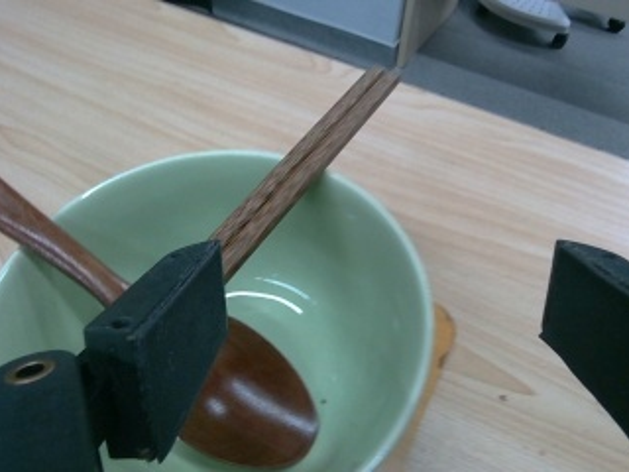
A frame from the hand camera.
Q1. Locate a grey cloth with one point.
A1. There isn't a grey cloth in this view.

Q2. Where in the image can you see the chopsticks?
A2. (313, 164)

